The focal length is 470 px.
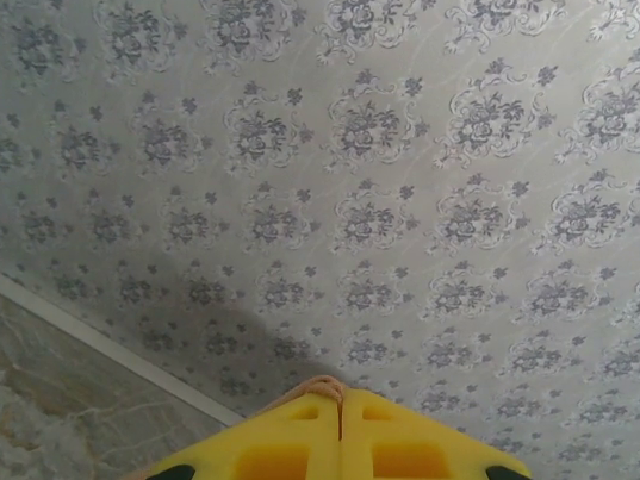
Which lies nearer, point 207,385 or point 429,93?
point 429,93

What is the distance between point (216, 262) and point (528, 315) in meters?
0.31

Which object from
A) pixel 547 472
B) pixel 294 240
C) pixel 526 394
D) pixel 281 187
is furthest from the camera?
pixel 547 472

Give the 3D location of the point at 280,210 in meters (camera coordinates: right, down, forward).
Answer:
(-0.034, -0.026, 0.414)

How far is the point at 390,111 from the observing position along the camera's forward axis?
0.34 meters

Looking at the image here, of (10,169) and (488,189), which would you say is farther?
(10,169)

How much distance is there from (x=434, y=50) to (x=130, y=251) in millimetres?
354

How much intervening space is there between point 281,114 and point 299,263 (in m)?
0.15

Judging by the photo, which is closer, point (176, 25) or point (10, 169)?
point (176, 25)

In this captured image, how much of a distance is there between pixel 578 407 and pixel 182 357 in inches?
18.24

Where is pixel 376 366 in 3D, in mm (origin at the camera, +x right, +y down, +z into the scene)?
(63, 141, 522)

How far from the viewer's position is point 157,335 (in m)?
0.57

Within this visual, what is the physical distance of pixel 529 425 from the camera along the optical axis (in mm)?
534

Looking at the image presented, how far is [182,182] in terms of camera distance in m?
0.42

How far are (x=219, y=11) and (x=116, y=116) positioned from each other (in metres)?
0.13

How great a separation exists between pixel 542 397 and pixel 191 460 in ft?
1.72

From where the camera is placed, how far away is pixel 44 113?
0.40 m

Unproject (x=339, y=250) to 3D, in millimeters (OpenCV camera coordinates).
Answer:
(18, 10, 429)

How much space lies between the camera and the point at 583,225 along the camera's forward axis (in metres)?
0.36

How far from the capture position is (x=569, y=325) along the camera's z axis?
42.8 centimetres

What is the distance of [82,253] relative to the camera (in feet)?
1.65

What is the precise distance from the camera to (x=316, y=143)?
1.204 ft

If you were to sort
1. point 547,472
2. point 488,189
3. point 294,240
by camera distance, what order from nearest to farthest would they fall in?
1. point 488,189
2. point 294,240
3. point 547,472
